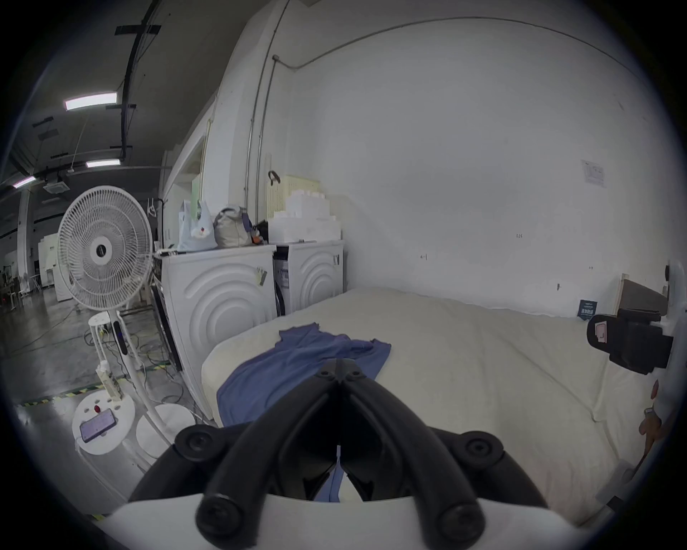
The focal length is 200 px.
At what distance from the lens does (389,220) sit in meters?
1.447

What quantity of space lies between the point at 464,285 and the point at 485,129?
43.55 inches

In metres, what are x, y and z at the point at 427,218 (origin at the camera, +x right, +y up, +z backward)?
(0.572, 0.393, -1.286)

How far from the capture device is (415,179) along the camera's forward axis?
127.9 centimetres

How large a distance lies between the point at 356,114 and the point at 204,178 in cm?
185.0

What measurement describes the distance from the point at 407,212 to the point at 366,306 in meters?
0.757

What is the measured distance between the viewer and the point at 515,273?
3.231ft

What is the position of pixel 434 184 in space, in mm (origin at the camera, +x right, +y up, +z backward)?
(621, 626, -1211)

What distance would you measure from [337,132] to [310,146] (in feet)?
1.142

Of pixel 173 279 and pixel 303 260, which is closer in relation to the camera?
pixel 173 279

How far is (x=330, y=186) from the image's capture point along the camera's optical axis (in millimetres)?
1702

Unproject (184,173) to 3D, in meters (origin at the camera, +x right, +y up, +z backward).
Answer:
(-3.364, 2.157, -3.046)

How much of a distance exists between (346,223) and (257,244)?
0.837 meters

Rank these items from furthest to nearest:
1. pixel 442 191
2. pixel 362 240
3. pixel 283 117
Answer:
pixel 283 117, pixel 362 240, pixel 442 191

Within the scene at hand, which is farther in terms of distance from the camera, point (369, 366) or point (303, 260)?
point (303, 260)

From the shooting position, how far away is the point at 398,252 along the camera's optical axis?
1.443m

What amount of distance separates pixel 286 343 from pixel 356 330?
290 mm

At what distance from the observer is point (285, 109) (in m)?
1.780

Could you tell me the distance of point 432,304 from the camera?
1.099m

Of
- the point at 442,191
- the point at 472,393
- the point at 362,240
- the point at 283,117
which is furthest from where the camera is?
the point at 283,117

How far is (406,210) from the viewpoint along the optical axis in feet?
4.470

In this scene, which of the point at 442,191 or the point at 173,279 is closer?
the point at 173,279

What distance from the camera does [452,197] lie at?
1.164 metres
